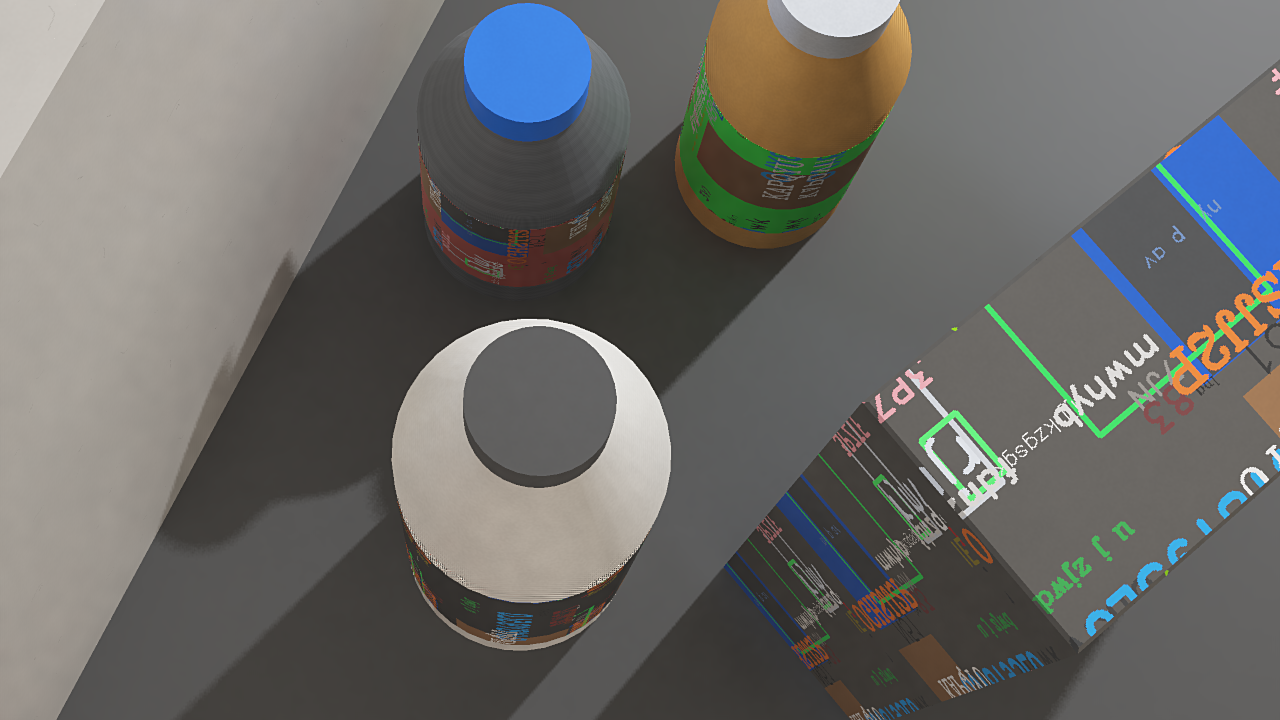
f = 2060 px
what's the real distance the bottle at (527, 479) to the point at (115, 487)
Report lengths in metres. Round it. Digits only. 0.14
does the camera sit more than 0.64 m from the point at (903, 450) no
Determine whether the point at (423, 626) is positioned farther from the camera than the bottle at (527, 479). yes
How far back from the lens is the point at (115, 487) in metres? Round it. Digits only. 0.50
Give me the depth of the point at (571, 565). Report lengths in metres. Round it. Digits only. 0.44
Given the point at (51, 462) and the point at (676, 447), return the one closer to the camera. point at (51, 462)
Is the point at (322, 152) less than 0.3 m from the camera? no
